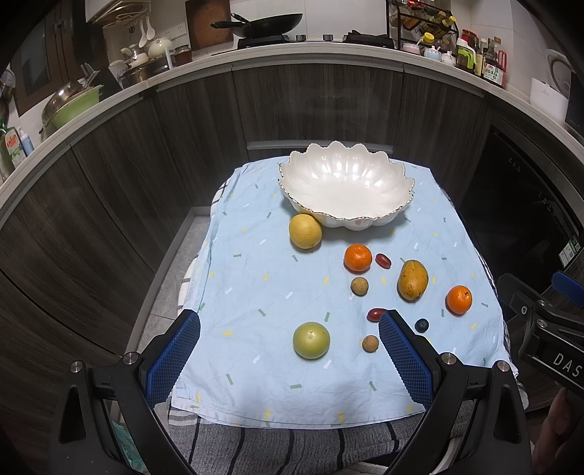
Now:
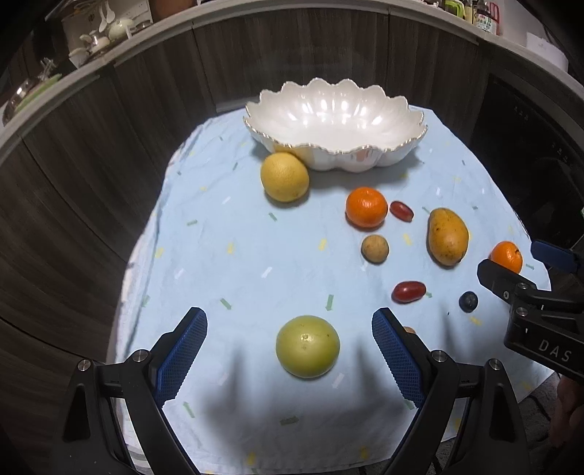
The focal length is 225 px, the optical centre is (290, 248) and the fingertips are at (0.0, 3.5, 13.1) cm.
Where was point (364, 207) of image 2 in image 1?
[356, 258]
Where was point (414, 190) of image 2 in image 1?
[397, 244]
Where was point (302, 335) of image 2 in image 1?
[309, 331]
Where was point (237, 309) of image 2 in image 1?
[268, 316]
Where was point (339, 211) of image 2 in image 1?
[340, 258]
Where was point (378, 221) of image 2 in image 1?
[364, 268]
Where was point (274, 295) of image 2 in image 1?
[293, 309]
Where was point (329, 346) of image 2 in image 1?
[324, 340]
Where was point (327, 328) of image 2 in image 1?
[324, 329]
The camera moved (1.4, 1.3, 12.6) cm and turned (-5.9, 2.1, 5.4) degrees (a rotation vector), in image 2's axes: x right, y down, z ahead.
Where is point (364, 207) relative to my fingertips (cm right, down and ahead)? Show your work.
In image 1: (356, 258)
Lens distortion: too large to triangulate
Depth ~ 21.6 cm
Right of the camera ~ 7.5 cm
Down from the camera ~ -4.2 cm
From the fingertips = (right, down, depth) - fingertips = (7.5, -4.2, 21.6) - (0.0, 3.5, 13.1) = (7.5, -7.7, 8.5) cm
Between the fingers? no
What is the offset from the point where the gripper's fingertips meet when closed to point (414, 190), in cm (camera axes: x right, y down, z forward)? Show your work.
In image 1: (397, 244)
Lens distortion: too large to triangulate
Depth ~ 26.2 cm
Right of the camera ~ 16.7 cm
Down from the camera ~ -7.8 cm
From the fingertips = (right, down, depth) - fingertips = (16.7, -7.8, 26.2) - (0.0, 3.5, 13.1) = (16.7, -11.3, 13.1) cm
Between the fingers? no
